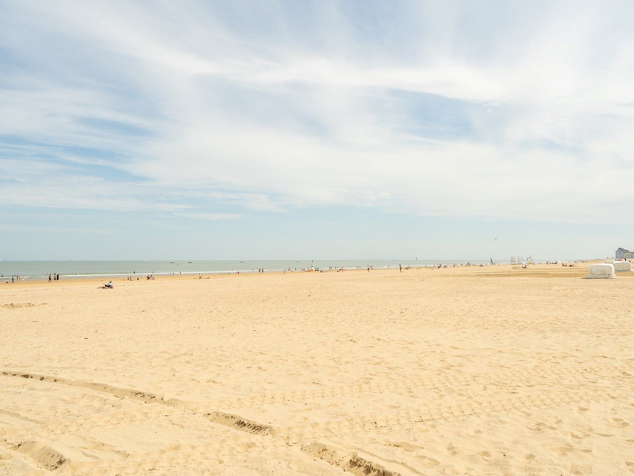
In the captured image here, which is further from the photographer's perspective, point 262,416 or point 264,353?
point 264,353

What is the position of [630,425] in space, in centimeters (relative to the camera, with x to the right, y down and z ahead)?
(429, 257, 516)

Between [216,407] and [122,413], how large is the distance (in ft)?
4.52

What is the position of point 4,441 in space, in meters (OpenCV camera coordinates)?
(-4.05, 2.65, 5.20)

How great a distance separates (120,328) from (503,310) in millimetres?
14396

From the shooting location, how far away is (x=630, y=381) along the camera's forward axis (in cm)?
687

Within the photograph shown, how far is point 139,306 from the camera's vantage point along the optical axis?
19.4 meters

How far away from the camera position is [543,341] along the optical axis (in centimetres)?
1005

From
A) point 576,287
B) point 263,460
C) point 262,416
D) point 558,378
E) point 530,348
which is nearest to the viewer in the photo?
point 263,460

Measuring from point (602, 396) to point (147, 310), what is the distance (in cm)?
1719

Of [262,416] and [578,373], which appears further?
[578,373]

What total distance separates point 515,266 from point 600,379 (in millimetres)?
77754

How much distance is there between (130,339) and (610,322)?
597 inches

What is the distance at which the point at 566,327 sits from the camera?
38.8 ft

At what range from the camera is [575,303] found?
669 inches

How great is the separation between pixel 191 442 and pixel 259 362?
3.75 metres

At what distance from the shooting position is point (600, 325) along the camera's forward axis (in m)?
12.0

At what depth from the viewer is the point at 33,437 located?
17.4 feet

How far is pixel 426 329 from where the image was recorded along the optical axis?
11.9m

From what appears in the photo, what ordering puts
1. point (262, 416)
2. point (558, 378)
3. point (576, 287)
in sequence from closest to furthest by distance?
point (262, 416), point (558, 378), point (576, 287)

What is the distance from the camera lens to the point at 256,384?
7284mm

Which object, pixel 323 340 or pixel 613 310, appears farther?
pixel 613 310

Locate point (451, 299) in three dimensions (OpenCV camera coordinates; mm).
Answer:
(6904, 3187, 19605)
